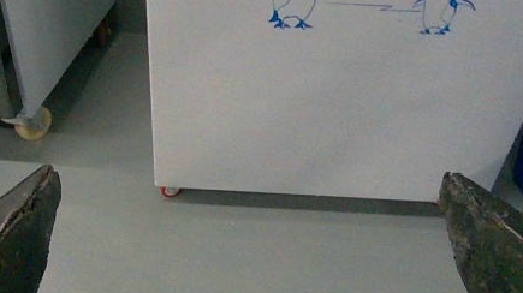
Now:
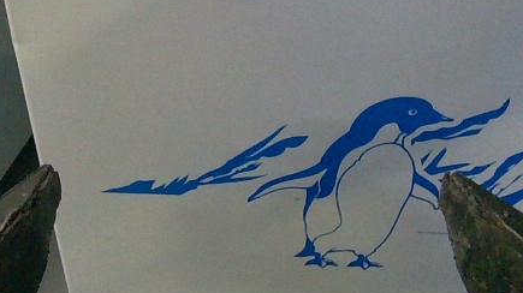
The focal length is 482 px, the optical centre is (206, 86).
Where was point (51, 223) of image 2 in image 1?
on the gripper
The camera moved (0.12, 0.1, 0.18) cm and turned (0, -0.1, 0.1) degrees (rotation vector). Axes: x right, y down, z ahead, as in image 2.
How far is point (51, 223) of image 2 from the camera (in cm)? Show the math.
Match in image 1: it moves with the camera, so can't triangulate
Depth by eye: about 9.7 cm
